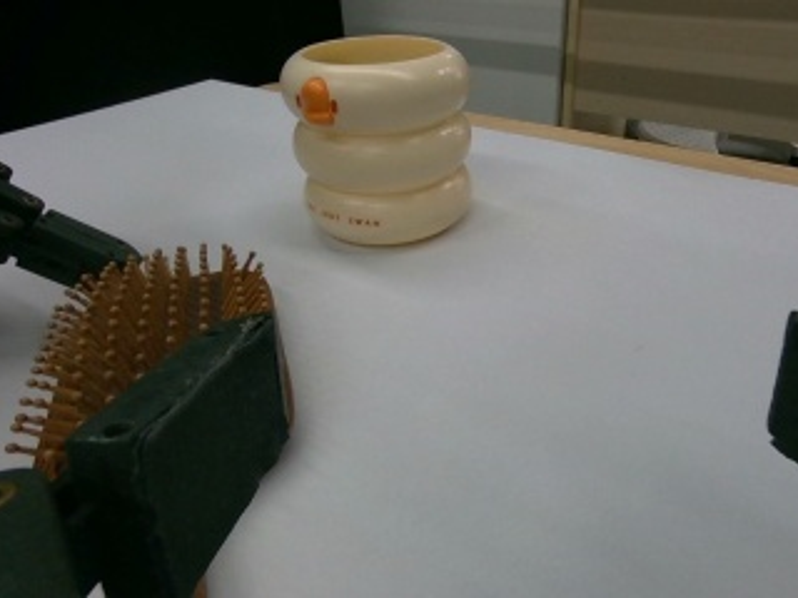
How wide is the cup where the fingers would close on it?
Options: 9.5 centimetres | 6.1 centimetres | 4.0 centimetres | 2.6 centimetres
9.5 centimetres
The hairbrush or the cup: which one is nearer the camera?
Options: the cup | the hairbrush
the hairbrush
